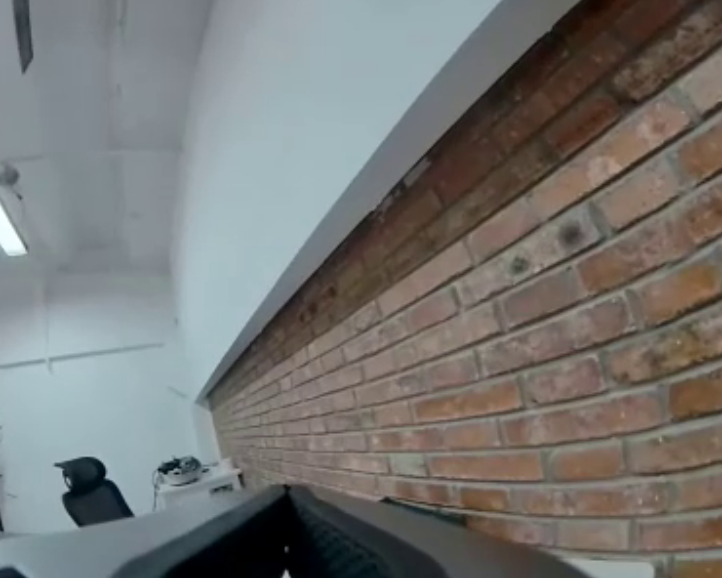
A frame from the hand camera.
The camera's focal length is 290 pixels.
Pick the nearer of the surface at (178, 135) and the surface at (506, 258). the surface at (506, 258)
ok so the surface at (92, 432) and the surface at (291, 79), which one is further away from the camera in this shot the surface at (92, 432)
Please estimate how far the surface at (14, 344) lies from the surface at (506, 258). about 3.95 m
